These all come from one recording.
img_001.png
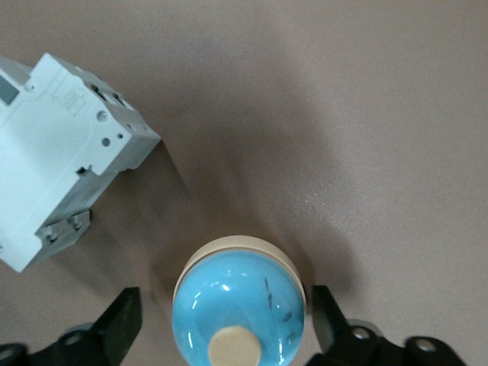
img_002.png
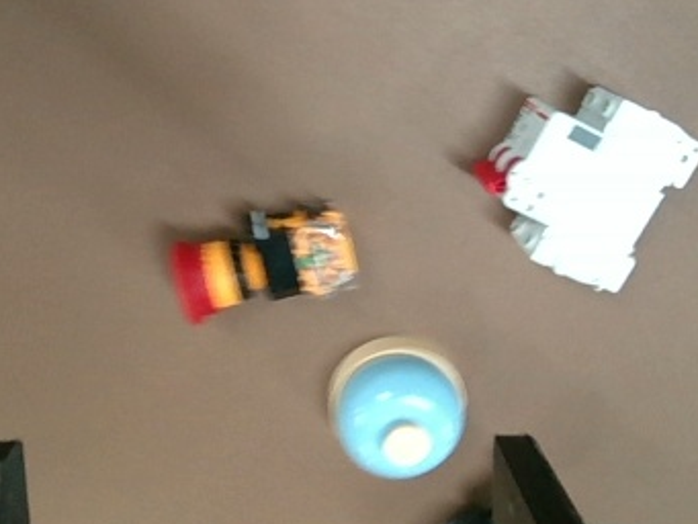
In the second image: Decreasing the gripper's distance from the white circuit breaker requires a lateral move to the right.
